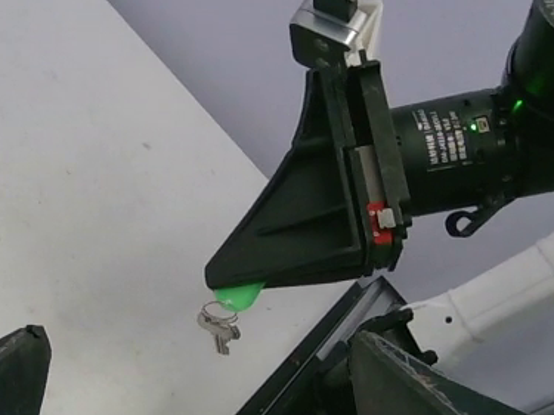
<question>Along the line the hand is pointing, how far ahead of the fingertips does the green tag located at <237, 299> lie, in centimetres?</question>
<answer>9.3 centimetres</answer>
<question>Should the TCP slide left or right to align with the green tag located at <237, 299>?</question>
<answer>right</answer>
